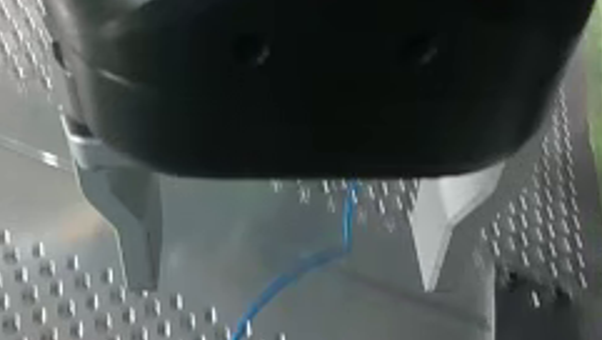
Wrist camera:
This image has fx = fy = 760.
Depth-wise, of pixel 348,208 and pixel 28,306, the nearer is pixel 28,306.
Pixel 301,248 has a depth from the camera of 46.1 cm.
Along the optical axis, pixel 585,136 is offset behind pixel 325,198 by 16.2 cm.
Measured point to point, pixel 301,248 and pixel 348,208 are 5.6 cm apart.
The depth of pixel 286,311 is 41.9 cm.
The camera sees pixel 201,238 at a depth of 44.2 cm.
